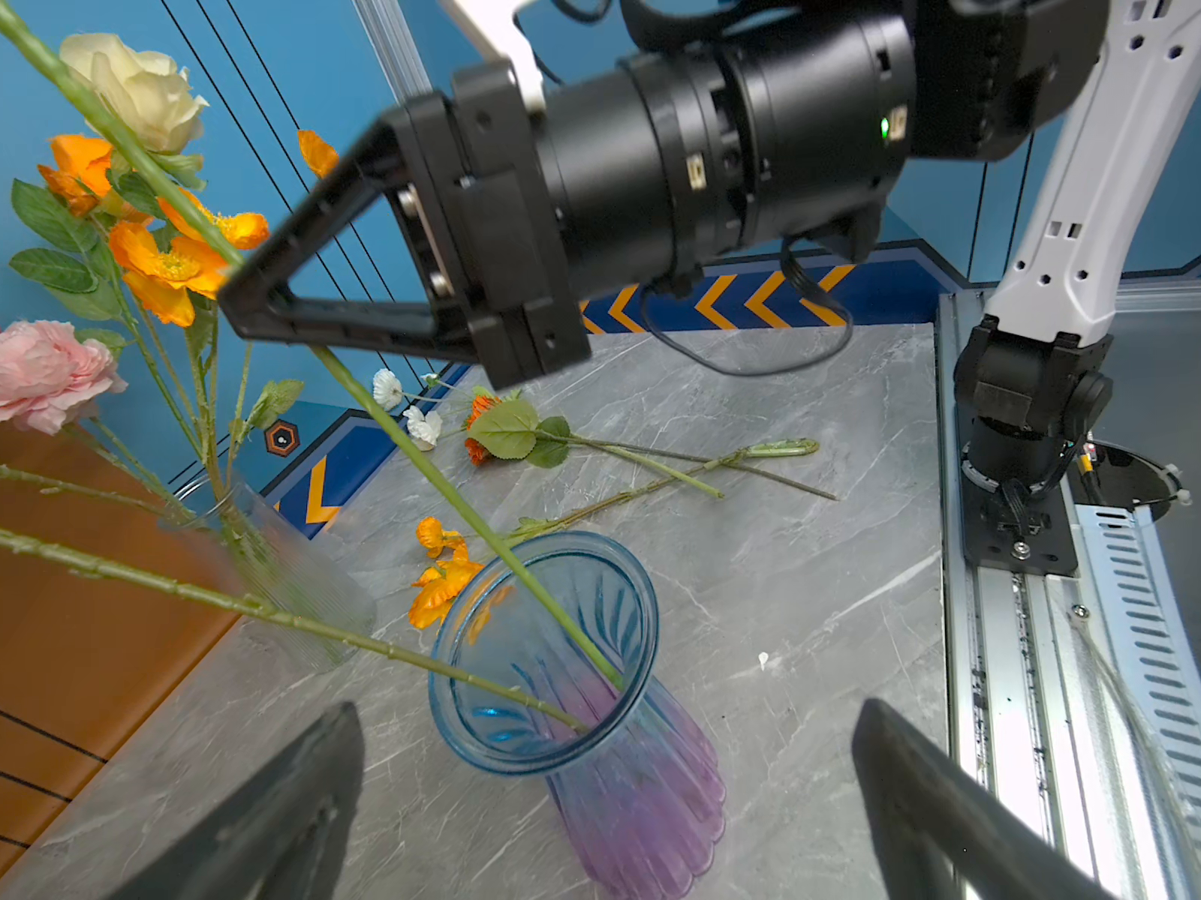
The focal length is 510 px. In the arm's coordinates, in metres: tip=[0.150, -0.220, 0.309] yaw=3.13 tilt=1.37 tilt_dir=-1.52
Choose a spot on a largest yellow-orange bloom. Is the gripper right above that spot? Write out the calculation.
Largest yellow-orange bloom: at (159, 276)
Where the gripper would land: below the picture
Offset right in the picture ≈ -0.255 m
Offset up in the picture ≈ 0.247 m
Picture right, in the arm's axes = (cos(yaw), sin(yaw)) = (cos(3.13), sin(3.13)) = (-1.000, 0.012)
Picture up, in the arm's axes = (-sin(yaw), cos(yaw)) = (-0.012, -1.000)
Move = offset right × picture right + offset up × picture up = -0.255 × (-1.000, 0.012) + 0.247 × (-0.012, -1.000) = (0.252, -0.250) m
New position = tip + move = (0.150, -0.220) + (0.252, -0.250) = (0.402, -0.470) m
Length of the move = √(0.252² + (-0.250)²) = 0.355 m
Lined up (within 0.02 m)? 0.355 ≥ 0.02, so no
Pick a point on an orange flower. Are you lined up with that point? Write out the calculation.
Orange flower: at (69, 182)
Where the gripper would land: below the picture
Offset right in the picture ≈ -0.255 m
Offset up in the picture ≈ 0.239 m
Picture right, in the arm's axes = (cos(yaw), sin(yaw)) = (cos(3.13), sin(3.13)) = (-1.000, 0.012)
Picture up, in the arm's axes = (-sin(yaw), cos(yaw)) = (-0.012, -1.000)
Move = offset right × picture right + offset up × picture up = -0.255 × (-1.000, 0.012) + 0.239 × (-0.012, -1.000) = (0.252, -0.242) m
New position = tip + move = (0.150, -0.220) + (0.252, -0.242) = (0.402, -0.462) m
Length of the move = √(0.252² + (-0.242)²) = 0.349 m
Lined up (within 0.02 m)? 0.349 ≥ 0.02, so no
